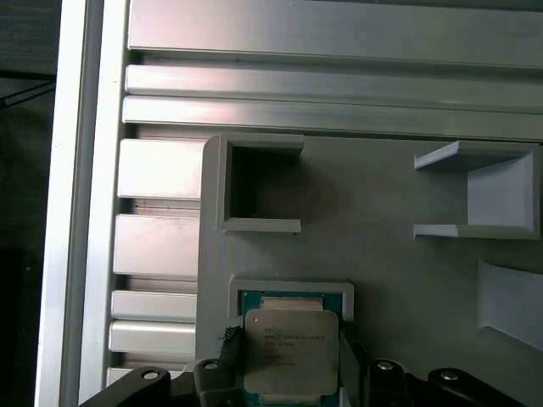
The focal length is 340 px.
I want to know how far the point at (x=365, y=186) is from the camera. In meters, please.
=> about 0.169 m
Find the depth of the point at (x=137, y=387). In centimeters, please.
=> about 9.7 cm
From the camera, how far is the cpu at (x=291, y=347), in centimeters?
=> about 15.0 cm
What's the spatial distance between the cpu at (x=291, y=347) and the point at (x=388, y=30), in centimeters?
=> about 16.9 cm
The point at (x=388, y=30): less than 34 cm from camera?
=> yes
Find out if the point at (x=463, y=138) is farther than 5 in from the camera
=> yes
